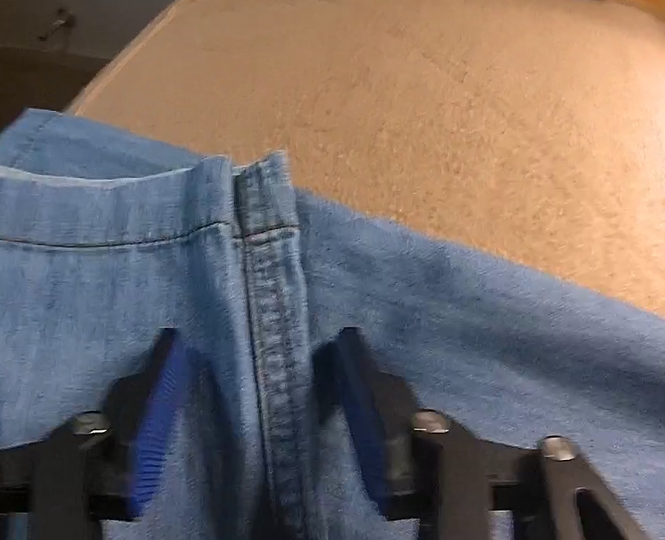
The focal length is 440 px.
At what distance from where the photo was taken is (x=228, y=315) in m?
0.115

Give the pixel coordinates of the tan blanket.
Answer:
(483,94)

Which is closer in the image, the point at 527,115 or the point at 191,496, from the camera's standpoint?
the point at 191,496

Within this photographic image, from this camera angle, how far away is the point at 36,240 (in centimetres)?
12.4

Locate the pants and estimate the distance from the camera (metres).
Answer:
(483, 394), 0.112 metres

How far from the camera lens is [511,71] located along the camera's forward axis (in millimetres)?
187

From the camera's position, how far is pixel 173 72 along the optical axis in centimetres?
19.1

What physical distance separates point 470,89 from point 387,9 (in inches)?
3.06

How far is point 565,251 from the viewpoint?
5.49 inches

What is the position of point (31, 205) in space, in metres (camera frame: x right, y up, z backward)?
(-0.105, 0.021, -0.127)

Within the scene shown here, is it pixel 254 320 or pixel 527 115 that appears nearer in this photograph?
pixel 254 320

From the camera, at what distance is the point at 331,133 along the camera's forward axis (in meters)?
0.164

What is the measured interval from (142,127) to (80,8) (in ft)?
2.000

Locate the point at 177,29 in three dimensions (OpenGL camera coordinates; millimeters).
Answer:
(-84, 135, -210)

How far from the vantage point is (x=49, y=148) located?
6.29 inches

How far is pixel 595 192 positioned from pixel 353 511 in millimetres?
143

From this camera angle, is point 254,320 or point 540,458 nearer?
point 540,458

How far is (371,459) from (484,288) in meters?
0.061

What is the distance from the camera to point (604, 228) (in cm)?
14.4
